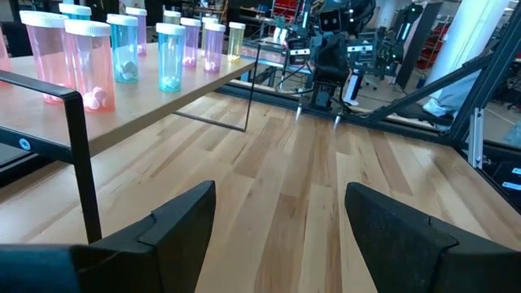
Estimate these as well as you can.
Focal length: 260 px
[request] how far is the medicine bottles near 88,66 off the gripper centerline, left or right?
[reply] 13.2 centimeters to the left.
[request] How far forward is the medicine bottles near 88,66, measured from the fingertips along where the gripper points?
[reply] 9.4 centimeters.
